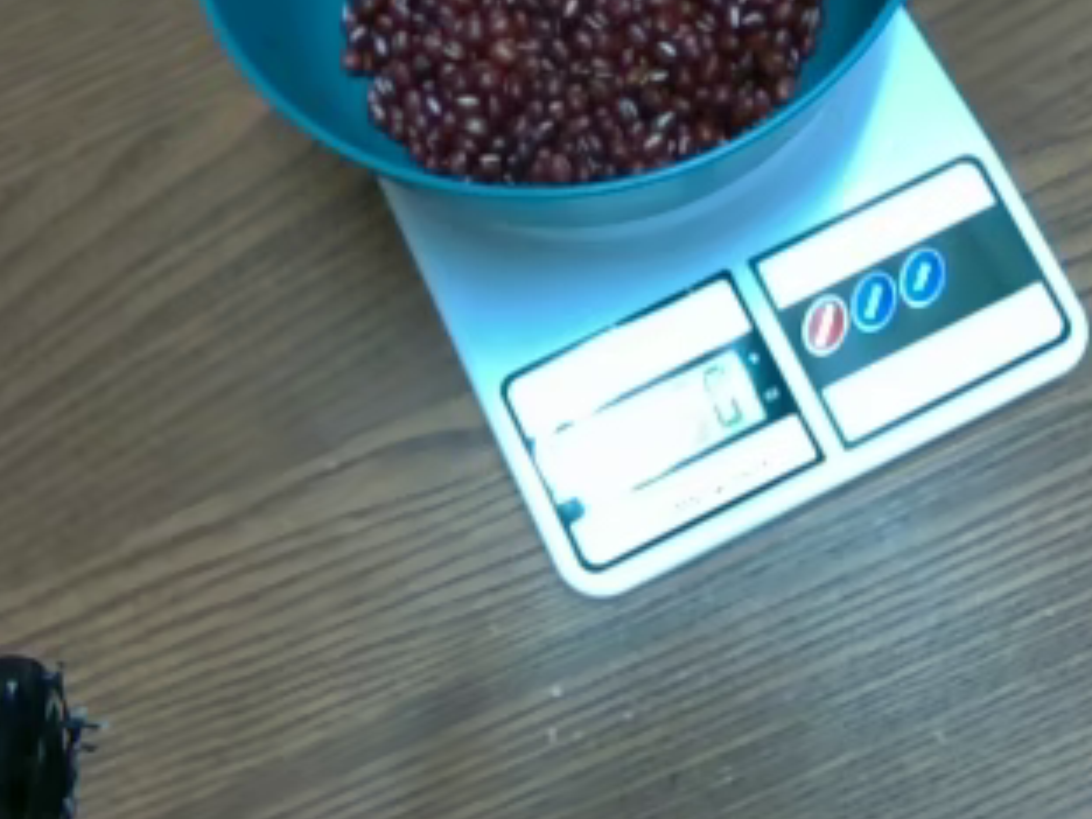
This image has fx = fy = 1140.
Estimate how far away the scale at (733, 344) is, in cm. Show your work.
Physical span ≈ 15.1 cm
Edge pixels: (481, 400), (998, 158)
Span in the image = √((998 − 481)² + (400 − 158)²) = 571 px
Distance = focal length × physical span ÷ span in the image = 1140 × 15.1 ÷ 571 = 30.1 cm
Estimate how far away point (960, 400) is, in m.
0.29
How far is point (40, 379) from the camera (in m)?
0.33
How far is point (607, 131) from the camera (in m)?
0.28
